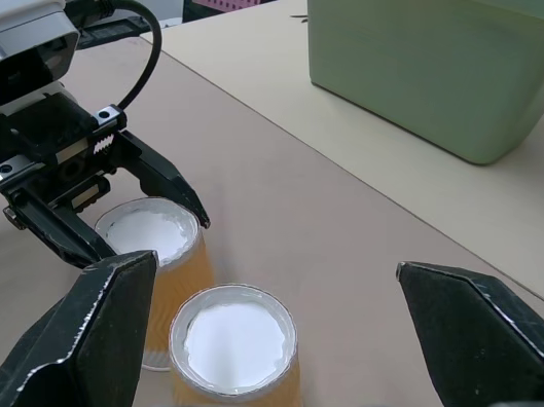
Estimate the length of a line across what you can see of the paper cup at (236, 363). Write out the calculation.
Physical size ≈ 4.9 cm
Edges: (172, 368), (297, 360)
Size in pixels = √((297 - 172)² + (368 - 360)²) = 125 px
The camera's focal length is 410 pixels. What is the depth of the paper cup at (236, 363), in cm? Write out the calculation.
Depth = focal length × physical size / size in pixels = 410 × 4.9 / 125 = 16.1 cm
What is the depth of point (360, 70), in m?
0.415
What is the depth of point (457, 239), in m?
0.313
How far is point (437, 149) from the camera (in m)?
0.404
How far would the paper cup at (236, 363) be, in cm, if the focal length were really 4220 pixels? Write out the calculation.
Depth = focal length × physical size / size in pixels = 4220 × 4.9 / 125 = 165.4 cm
